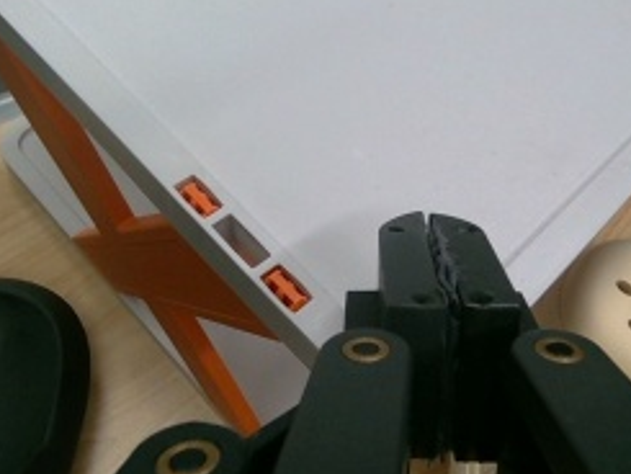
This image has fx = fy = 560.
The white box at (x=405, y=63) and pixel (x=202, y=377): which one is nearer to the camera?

the white box at (x=405, y=63)

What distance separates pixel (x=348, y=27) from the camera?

~14.9cm

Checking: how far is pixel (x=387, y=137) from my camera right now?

~13.2cm

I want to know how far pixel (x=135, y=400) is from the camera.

~26.0cm

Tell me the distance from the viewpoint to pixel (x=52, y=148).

~17.9cm

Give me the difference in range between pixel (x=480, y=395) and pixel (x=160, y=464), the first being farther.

~2.1cm

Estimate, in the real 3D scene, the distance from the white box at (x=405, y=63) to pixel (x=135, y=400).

~19.6cm

